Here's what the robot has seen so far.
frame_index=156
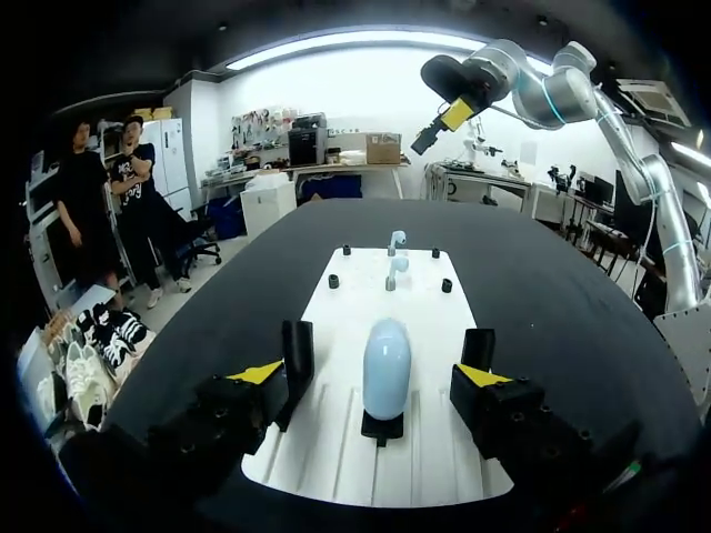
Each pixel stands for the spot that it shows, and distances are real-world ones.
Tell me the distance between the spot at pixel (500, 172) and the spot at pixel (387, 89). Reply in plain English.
I get 1.76 m.
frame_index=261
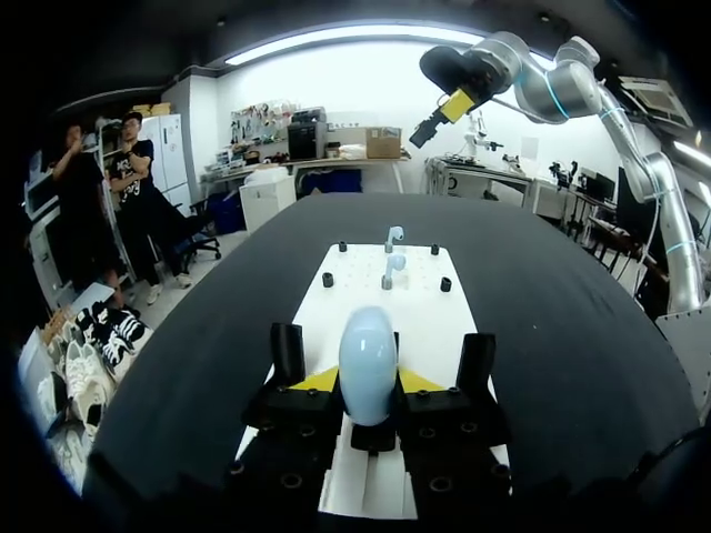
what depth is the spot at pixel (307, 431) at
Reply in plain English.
Somewhere near 0.06 m.
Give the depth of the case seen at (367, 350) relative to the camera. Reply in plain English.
Somewhere near 0.09 m.
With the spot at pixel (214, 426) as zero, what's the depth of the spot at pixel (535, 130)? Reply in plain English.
The spot at pixel (535, 130) is farther by 1.96 m.
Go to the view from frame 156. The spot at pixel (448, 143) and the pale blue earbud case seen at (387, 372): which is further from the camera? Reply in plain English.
The spot at pixel (448, 143) is further.
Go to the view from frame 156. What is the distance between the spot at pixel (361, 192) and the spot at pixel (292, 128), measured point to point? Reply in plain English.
About 1.24 m.
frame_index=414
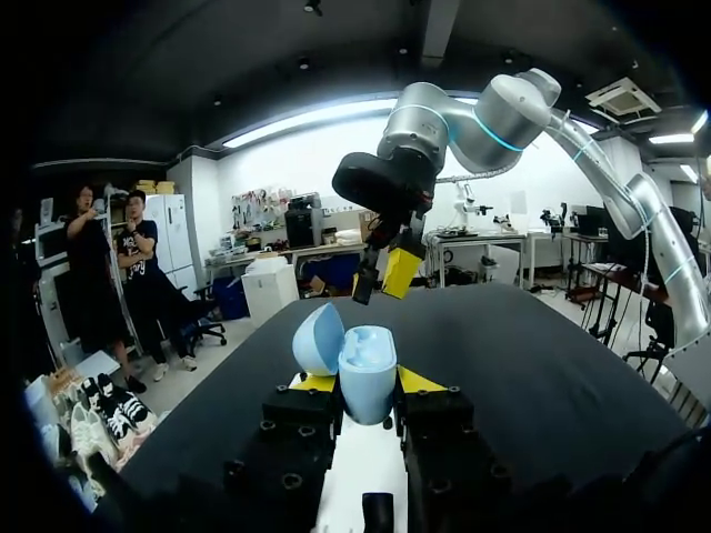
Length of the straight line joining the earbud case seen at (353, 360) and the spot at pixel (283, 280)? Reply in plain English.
Straight line: 2.28 m.
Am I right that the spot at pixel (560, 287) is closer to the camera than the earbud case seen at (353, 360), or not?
no
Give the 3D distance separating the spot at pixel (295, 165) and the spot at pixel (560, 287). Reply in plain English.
Roughly 4.08 m in a straight line.
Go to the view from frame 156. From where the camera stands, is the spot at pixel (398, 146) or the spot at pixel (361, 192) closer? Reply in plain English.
The spot at pixel (398, 146) is the nearer one.
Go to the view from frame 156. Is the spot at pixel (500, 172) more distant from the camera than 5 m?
no
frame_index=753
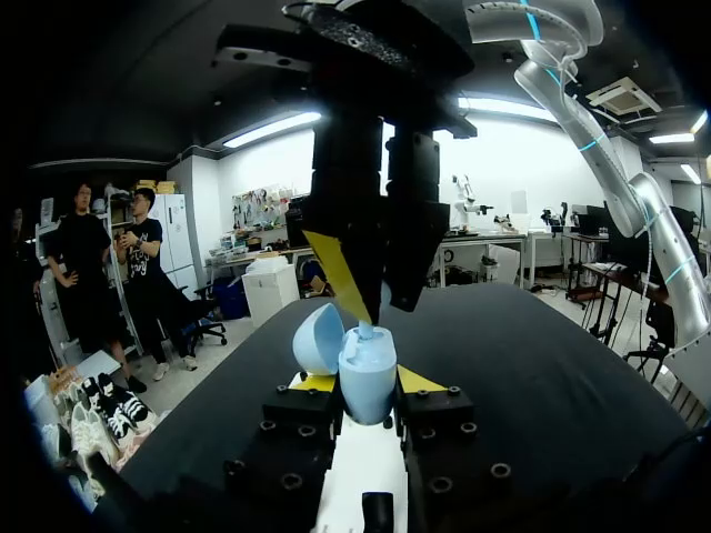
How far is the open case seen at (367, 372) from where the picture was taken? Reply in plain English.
Somewhere near 0.09 m.
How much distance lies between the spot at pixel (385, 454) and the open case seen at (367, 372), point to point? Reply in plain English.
They're about 0.16 m apart.
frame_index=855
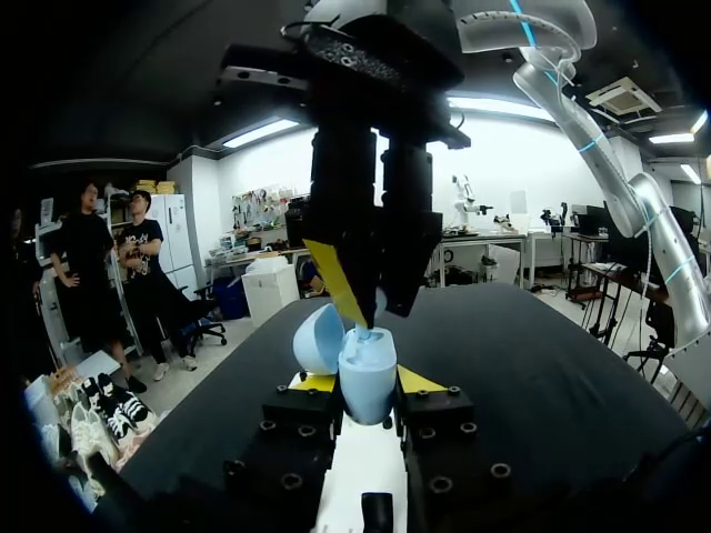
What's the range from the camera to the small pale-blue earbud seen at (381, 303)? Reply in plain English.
0.11 m.
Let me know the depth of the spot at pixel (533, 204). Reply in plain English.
Roughly 2.61 m.
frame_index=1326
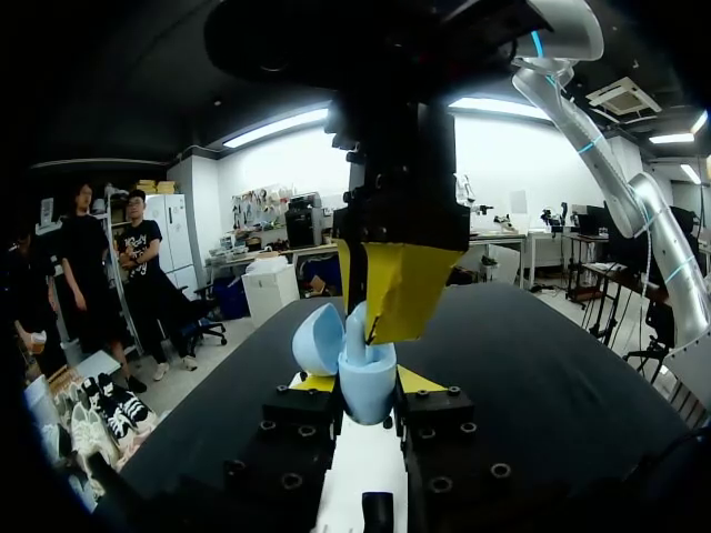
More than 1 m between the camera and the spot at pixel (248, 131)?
yes
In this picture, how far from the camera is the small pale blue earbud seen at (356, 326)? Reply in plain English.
Its depth is about 0.09 m.
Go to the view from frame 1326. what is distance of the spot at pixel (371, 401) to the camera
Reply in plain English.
0.09 m or so.
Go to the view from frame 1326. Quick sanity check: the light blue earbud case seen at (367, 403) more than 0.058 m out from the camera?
yes
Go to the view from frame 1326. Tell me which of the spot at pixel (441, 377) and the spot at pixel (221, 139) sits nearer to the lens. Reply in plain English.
It's the spot at pixel (441, 377).
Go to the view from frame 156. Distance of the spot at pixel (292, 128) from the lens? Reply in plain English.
I'd estimate 2.27 m.
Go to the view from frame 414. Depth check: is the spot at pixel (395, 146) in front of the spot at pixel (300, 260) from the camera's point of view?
yes
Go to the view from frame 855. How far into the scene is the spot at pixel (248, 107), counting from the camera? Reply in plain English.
It's 2.34 m away.
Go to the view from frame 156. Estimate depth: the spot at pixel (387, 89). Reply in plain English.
I'd estimate 2.26 m.
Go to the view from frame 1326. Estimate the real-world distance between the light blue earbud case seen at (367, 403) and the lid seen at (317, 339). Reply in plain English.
Roughly 0.03 m in a straight line.
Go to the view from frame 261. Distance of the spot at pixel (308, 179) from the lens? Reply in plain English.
2.51 m, roughly.
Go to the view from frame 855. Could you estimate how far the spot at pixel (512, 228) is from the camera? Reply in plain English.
Looks like 2.08 m.
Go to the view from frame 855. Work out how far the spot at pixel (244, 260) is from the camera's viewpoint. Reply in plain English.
It's roughly 2.64 m from the lens.
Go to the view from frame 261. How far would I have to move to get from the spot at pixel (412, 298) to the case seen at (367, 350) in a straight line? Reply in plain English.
The distance is about 0.14 m.
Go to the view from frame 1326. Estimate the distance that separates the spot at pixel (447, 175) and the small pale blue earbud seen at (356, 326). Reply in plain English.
My estimate is 0.06 m.
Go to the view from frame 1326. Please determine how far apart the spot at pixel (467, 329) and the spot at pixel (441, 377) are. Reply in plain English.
It comes to 0.15 m.
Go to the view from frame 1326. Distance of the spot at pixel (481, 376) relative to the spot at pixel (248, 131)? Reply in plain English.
Approximately 3.47 m.
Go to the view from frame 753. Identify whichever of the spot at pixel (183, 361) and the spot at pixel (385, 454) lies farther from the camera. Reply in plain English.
The spot at pixel (183, 361), by depth.
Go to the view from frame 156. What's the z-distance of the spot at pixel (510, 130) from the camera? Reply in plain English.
Depth: 2.19 m.
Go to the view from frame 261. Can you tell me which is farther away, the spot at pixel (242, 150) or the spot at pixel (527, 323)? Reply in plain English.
I think the spot at pixel (242, 150).
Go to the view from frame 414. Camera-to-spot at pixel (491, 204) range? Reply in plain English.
Approximately 2.71 m.
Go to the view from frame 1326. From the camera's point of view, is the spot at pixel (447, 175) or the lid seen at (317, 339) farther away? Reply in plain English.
It's the lid seen at (317, 339).
